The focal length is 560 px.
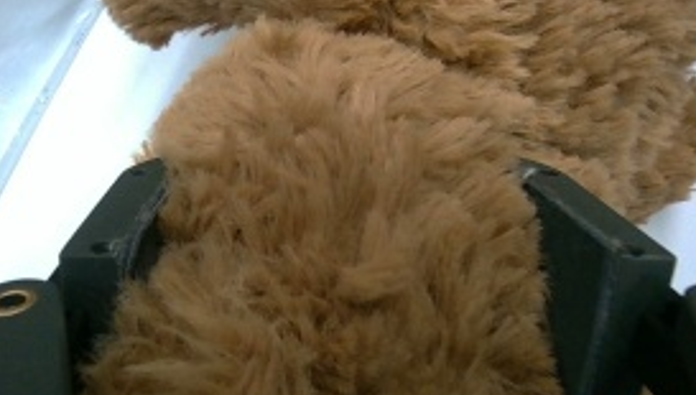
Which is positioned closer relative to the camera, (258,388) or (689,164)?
(258,388)

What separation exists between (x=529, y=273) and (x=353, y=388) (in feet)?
0.105

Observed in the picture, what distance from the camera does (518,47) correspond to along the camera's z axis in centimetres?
10.3

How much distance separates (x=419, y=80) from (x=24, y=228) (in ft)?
0.679

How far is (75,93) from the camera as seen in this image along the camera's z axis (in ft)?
0.863

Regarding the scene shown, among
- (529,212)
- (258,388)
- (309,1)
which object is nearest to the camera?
(258,388)

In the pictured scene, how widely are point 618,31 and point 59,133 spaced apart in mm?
236

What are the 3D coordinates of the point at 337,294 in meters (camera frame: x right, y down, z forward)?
(-0.002, 0.012, 0.073)

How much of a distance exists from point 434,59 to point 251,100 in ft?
0.113

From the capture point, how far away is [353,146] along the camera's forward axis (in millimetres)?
83

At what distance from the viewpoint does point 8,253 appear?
0.224 metres

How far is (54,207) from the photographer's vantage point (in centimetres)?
23.2

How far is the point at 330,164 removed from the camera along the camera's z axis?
8.1cm

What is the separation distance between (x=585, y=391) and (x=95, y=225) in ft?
0.223

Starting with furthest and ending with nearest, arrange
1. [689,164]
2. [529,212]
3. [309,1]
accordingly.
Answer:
[689,164], [309,1], [529,212]

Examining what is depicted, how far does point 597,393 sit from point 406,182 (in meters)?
0.037

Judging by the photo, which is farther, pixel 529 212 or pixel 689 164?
pixel 689 164

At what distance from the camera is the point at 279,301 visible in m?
0.072

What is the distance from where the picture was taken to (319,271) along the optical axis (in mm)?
74

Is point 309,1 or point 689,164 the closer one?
point 309,1

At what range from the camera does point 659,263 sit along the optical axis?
7.4 cm

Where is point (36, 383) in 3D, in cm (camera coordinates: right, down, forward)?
(-3.0, 1.8, 5.1)

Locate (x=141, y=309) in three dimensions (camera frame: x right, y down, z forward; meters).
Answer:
(-0.026, 0.014, 0.068)
